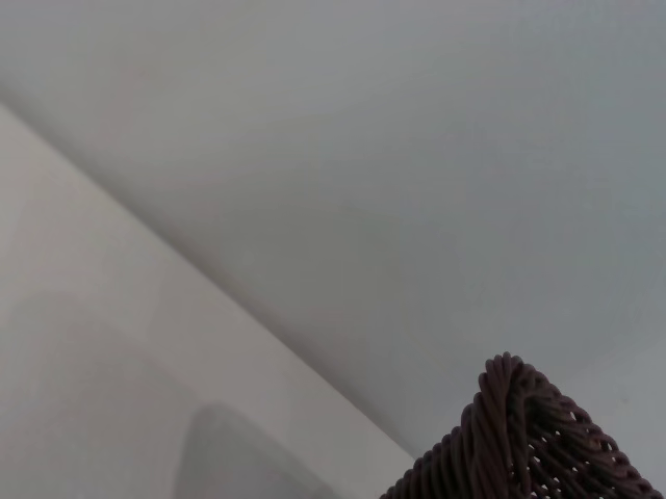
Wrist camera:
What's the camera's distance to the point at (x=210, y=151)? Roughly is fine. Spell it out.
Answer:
Thirty-five centimetres
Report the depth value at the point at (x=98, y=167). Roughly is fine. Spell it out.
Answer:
Thirty-four centimetres
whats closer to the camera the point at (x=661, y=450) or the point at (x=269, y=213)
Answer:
The point at (x=269, y=213)
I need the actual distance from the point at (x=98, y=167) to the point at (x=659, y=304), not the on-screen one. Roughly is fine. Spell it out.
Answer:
Thirty-eight centimetres
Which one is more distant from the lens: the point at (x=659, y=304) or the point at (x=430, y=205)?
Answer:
The point at (x=659, y=304)
